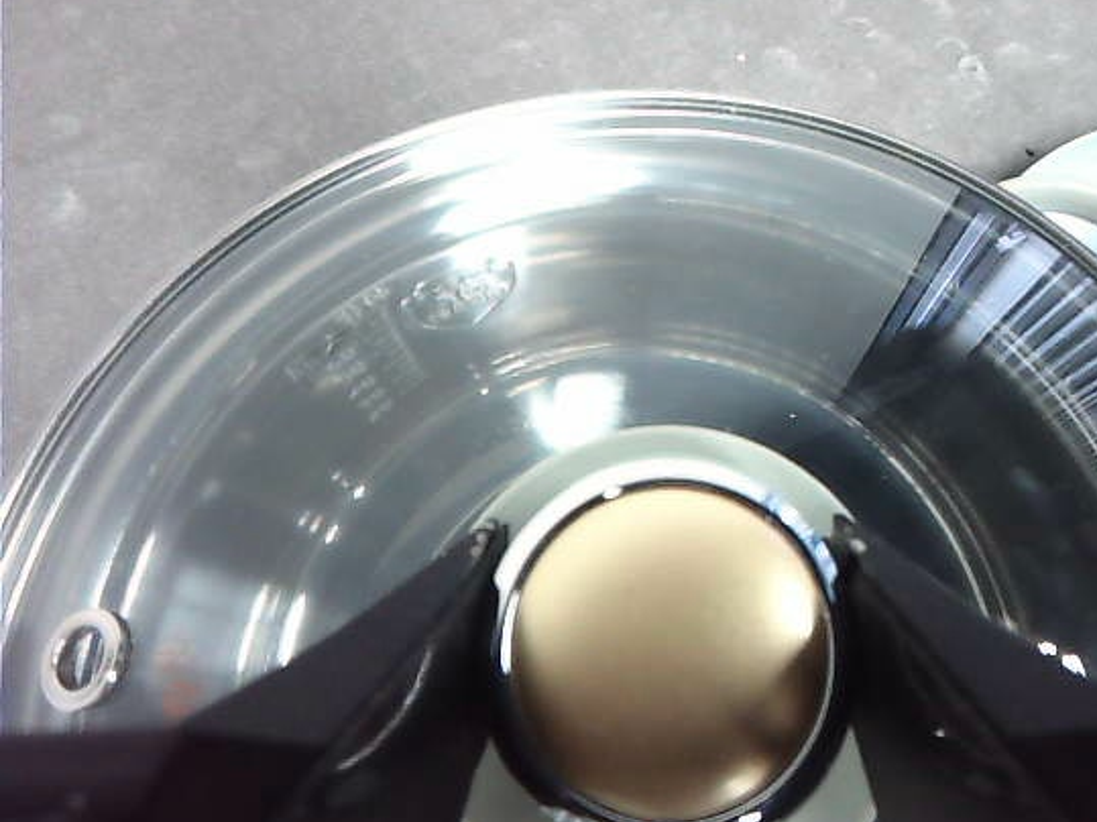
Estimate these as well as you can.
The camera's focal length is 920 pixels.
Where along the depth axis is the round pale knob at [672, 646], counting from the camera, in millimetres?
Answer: 103
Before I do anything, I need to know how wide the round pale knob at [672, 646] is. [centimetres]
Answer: 3.7
